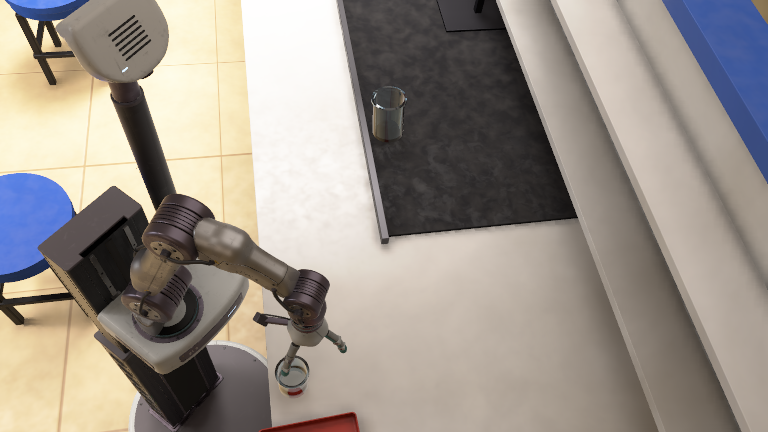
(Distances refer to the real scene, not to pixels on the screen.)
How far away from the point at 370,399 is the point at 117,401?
4.269 ft

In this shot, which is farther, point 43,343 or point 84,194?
point 84,194

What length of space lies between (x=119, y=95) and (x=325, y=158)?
2.815 feet

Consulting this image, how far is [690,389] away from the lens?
1373mm

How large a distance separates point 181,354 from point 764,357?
3.627ft

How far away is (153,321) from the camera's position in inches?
49.80

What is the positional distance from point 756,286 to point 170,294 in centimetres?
111.3

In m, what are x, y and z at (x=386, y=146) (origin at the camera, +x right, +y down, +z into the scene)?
(0.007, -0.204, 1.876)

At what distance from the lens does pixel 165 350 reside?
4.229ft

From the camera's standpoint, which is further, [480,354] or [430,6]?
[430,6]

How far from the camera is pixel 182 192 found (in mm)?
2847

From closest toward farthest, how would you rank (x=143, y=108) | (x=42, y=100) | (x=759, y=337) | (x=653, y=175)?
(x=143, y=108), (x=759, y=337), (x=653, y=175), (x=42, y=100)

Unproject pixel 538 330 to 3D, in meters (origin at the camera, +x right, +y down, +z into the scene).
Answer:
(0.390, 0.289, 1.617)

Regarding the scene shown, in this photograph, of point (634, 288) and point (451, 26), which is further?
point (451, 26)

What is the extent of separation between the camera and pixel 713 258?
1.245 metres

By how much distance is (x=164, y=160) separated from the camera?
3.958 ft

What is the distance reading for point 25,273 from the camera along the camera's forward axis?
2071mm

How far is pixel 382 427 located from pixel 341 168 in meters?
0.732

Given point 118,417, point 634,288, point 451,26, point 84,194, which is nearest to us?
point 634,288

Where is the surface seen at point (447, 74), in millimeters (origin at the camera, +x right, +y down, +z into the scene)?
(204, -454, 2054)

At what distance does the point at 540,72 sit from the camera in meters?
1.847

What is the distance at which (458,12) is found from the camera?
220.5 cm

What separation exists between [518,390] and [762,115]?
791mm
